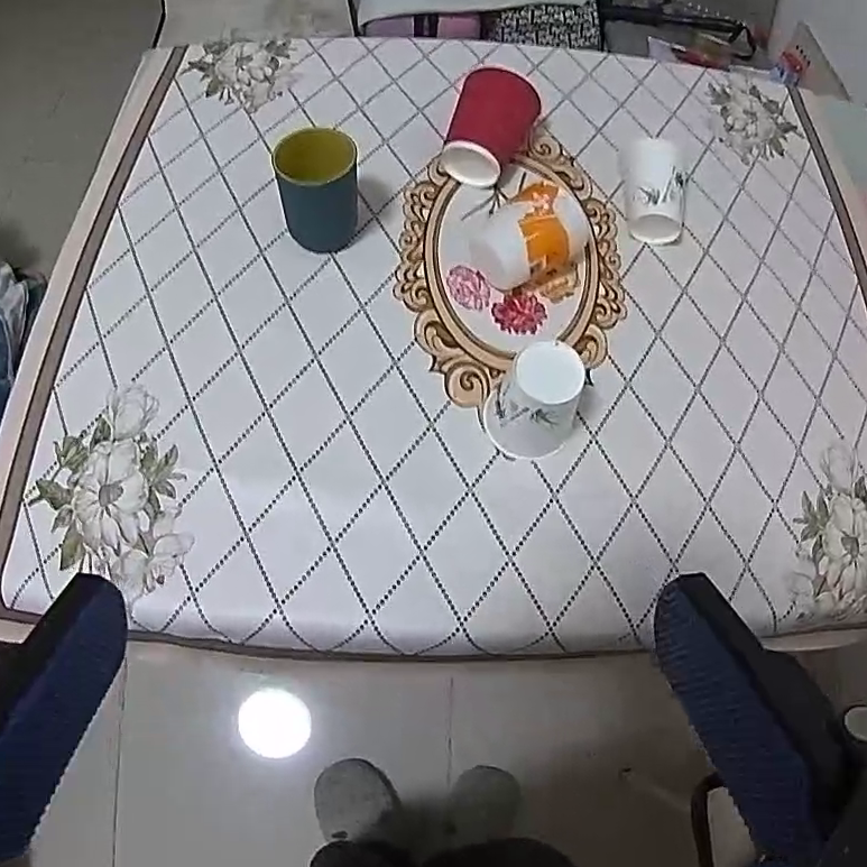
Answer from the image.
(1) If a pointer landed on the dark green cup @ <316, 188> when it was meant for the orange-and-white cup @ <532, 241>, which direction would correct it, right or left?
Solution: right
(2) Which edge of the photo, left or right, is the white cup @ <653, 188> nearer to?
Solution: right
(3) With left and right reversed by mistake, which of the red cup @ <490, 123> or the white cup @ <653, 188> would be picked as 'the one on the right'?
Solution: the red cup
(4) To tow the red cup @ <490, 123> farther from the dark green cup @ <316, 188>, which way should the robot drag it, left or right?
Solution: right
